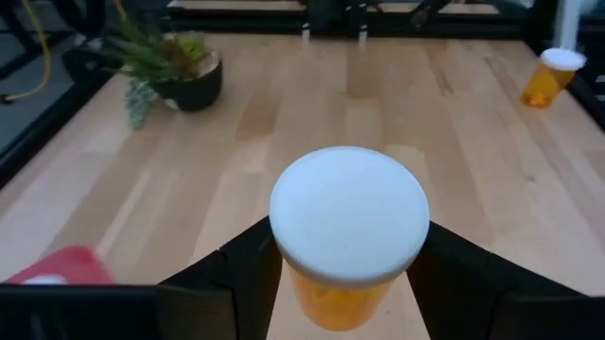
The white cap measures 4.4 centimetres across.
Looking through the camera, the white cap is about 8.4 centimetres away.
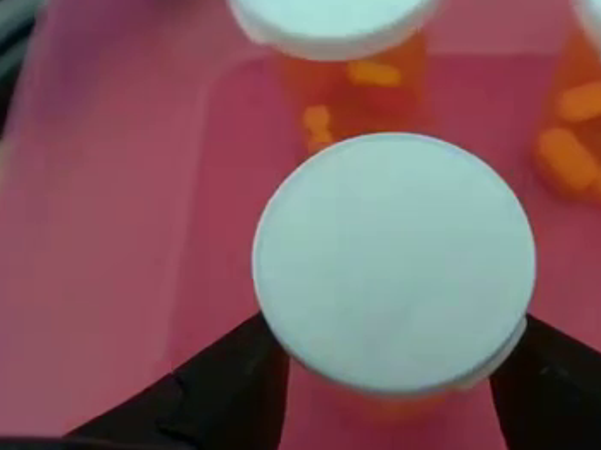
The white-capped pill bottle measures 3.9 centimetres across.
Looking through the camera, the red basket is about 16.0 centimetres away.
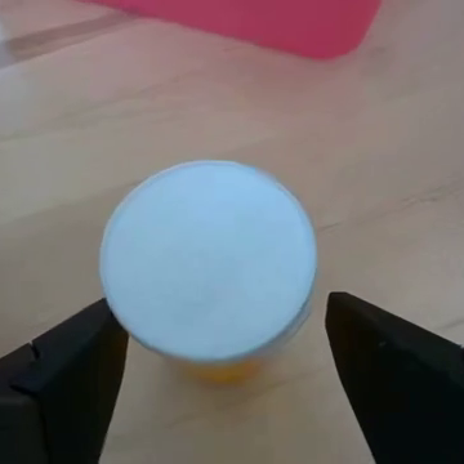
The pill bottle measures 4.3 centimetres across.
Looking through the camera, the pill bottle is about 8.1 centimetres away.
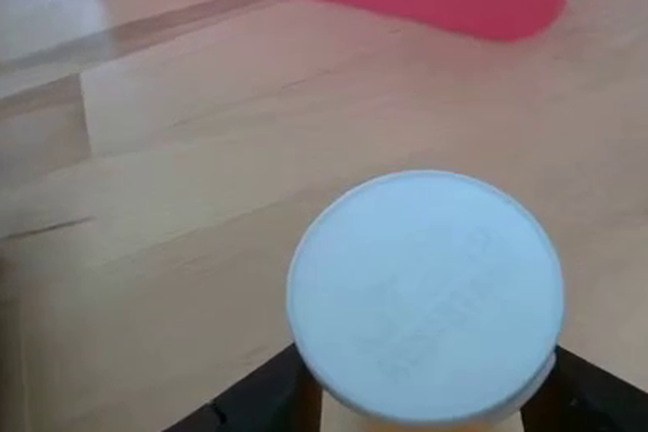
The upright pill bottle measures 4.2 centimetres across.
Looking through the camera, the upright pill bottle is about 8.0 centimetres away.
